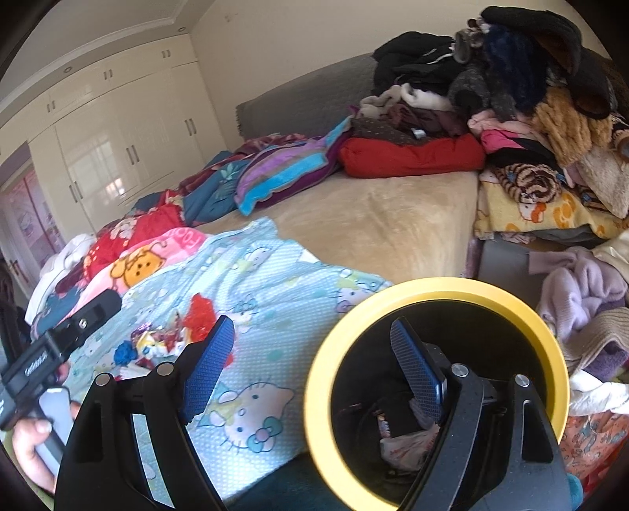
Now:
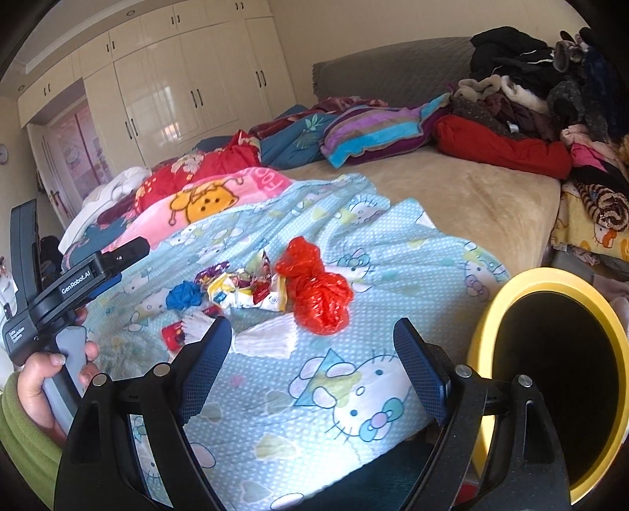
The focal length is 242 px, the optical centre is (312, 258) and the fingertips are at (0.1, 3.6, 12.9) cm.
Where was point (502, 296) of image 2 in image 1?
[346, 322]
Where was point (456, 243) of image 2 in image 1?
[330, 274]
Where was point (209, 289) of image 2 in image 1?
[138, 345]
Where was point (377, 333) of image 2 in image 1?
[255, 365]
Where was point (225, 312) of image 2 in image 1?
[152, 361]
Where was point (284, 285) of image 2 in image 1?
[190, 334]
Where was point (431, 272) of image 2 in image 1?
[303, 306]
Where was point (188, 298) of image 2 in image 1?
[127, 354]
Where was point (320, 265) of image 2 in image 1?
[212, 315]
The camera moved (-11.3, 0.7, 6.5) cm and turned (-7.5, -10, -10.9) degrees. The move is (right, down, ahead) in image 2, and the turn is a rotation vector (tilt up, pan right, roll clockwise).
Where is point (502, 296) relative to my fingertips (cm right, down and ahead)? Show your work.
Same point in image 1: (346, 322)
Lens distortion: too large to triangulate
Depth ≈ 17.3 cm
Right of the camera ≈ 17.8 cm
Down from the camera ≈ 3.6 cm
Offset = (right, down, depth) − fingertips = (17.8, 3.6, 17.3) − (0.1, 3.6, 12.9) = (17.7, 0.0, 4.4) cm
Between the fingers? no
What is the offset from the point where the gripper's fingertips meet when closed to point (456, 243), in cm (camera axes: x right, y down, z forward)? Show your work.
Same point in image 1: (330, 274)
Lens distortion: too large to triangulate
Depth ≈ 29.8 cm
Right of the camera ≈ 20.4 cm
Down from the camera ≈ -2.0 cm
Offset = (right, down, depth) − fingertips = (20.4, -2.0, 29.8) − (0.1, 3.6, 12.9) = (20.3, -5.6, 16.9) cm
Between the fingers? no
